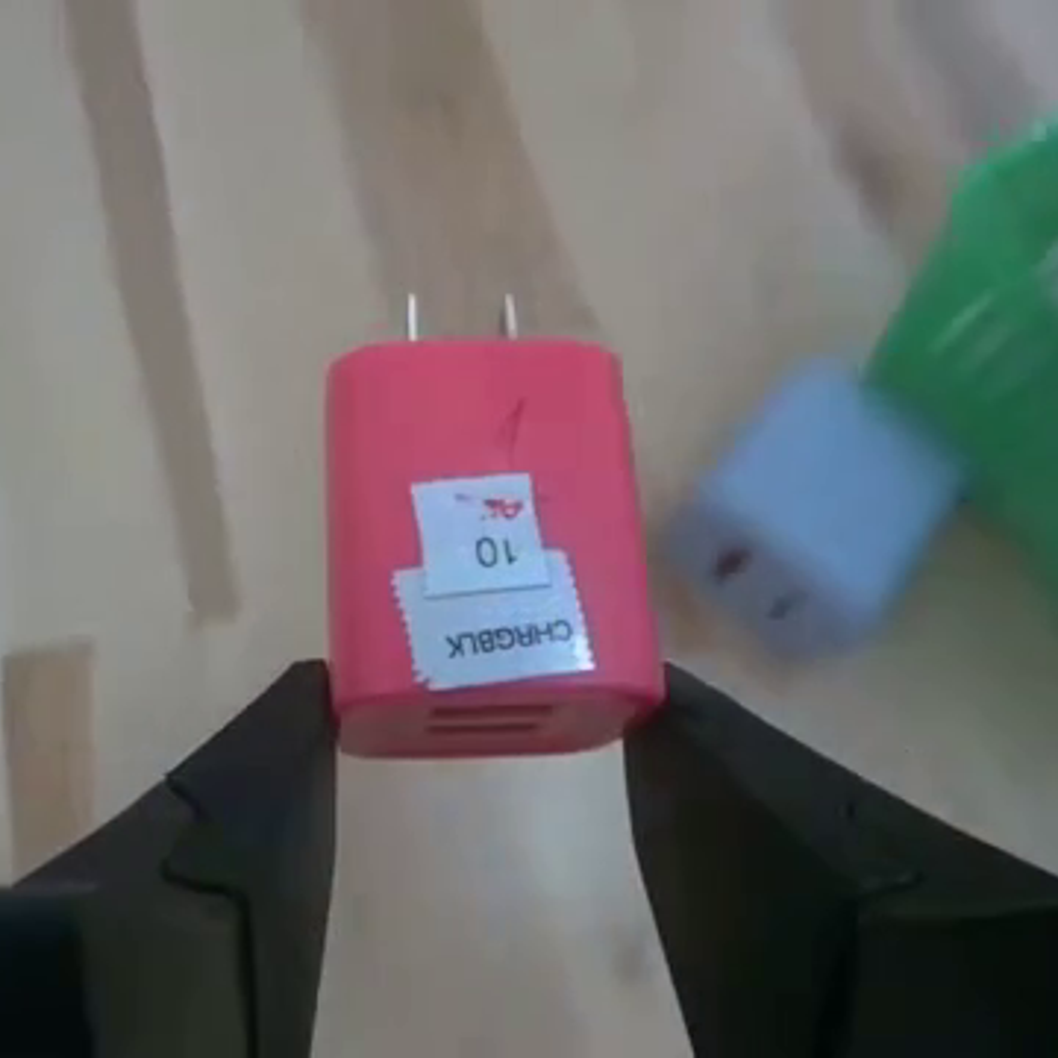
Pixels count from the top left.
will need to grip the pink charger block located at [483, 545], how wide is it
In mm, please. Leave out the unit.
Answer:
31
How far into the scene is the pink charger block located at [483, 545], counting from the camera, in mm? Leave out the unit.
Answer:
91
